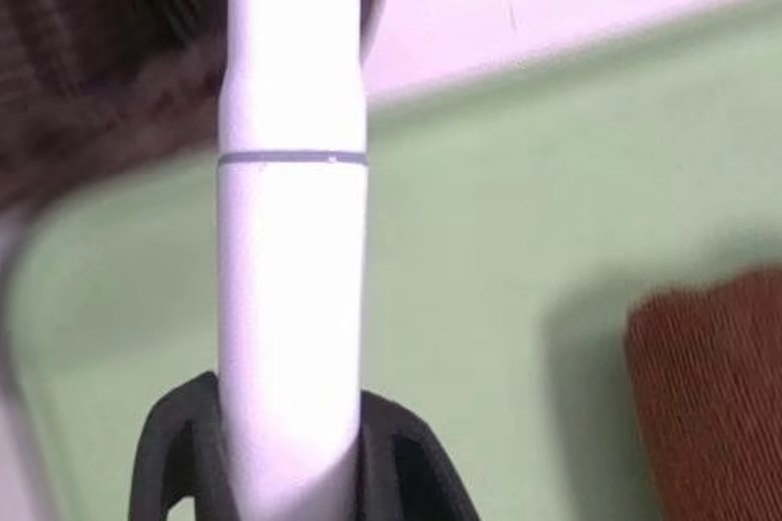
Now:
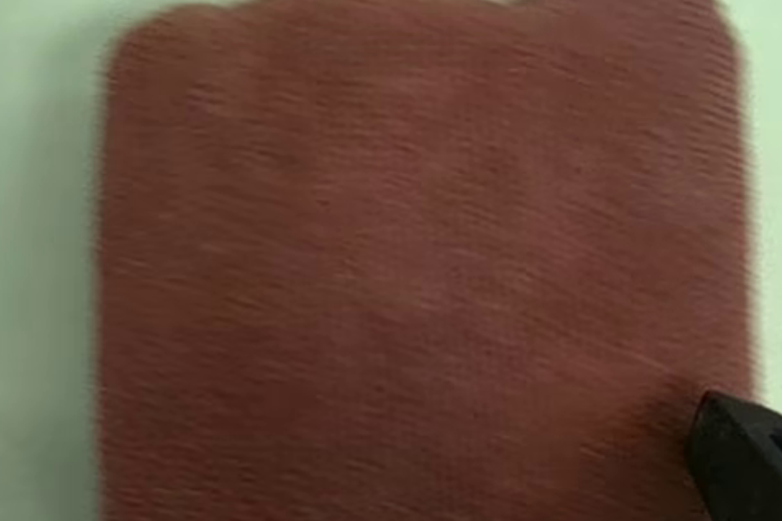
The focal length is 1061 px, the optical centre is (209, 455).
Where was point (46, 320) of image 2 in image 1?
[562, 497]
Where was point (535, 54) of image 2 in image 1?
out of view
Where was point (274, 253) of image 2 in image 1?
out of view
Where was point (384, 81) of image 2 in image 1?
out of view
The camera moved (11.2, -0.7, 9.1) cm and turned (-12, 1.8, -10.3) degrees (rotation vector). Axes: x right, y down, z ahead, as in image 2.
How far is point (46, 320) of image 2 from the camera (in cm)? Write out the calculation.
Match in image 1: (562, 497)
Lens distortion: small
Corrected for the turn = (562, 497) rotated by (12, -1.8, 10.3) degrees = (535, 335)
Disparity in x = 535 - 46 = 489 px
Pixels from centre = 535 - 209 = 326 px
Depth = (focal length * move right - pixels from centre * move ahead) / disparity = (1061 * 11.2 - 326 * 9.1) / 489 = (11883.2 - 2966.6) / 489 = 8916.6 / 489 = 18.2 cm
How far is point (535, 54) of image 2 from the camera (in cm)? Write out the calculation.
Match in image 1: out of view, so can't triangulate
Depth by eye ~ 12.8 cm
